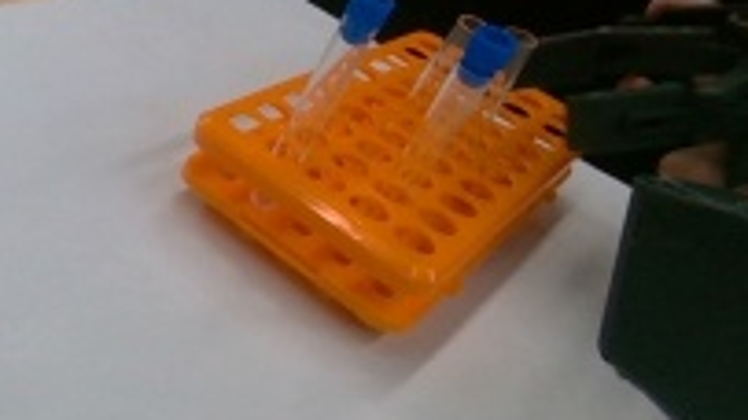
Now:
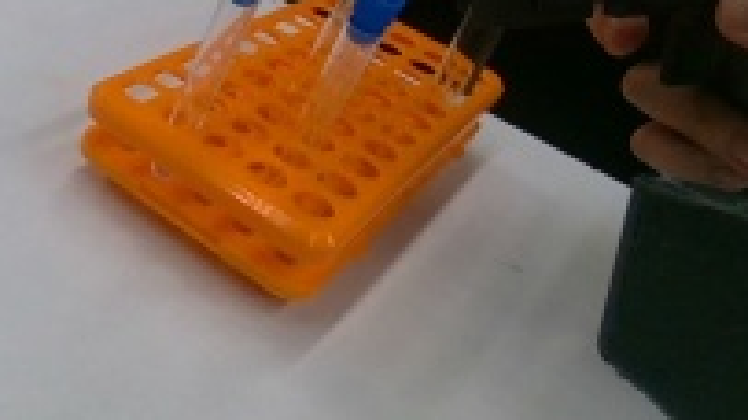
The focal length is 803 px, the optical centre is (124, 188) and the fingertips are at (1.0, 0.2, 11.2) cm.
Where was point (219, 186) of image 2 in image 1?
[320, 215]
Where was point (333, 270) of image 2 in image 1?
[429, 304]
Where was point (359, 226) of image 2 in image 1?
[458, 263]
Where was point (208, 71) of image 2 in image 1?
[310, 107]
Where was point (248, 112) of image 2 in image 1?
[348, 147]
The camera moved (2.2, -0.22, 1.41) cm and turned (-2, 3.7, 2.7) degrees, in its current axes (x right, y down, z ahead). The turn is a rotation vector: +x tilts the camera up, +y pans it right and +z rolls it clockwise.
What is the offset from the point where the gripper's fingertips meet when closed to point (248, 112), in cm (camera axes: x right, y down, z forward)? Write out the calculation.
Match in image 1: (348, 147)
Lens distortion: small
With the camera's turn undone = (348, 147) rotated by (2, -3.7, -2.7) degrees = (291, 111)
Shift in x = 291 - 248 = 43 px
Pixels from centre = 291 - 124 = 167 px
Depth = (focal length * move right - pixels from centre * move ahead) / shift = (803 * 2.2 - 167 * 1.41) / 43 = (1766.6 - 235.47) / 43 = 1531.13 / 43 = 35.6 cm
Right of the camera = (x - centre x) * depth / focal length = (248 - 124) * 35.6 / 803 = 5.5 cm
Down from the camera = (y - centre y) * depth / focal length = (112 - 188) * 35.6 / 803 = -3.4 cm
From the fingertips = (right, down, depth) - fingertips = (5.5, -3.4, 35.6) - (1.0, 0.2, 11.2) = (4.5, -3.6, 24.4) cm
Between the fingers? no
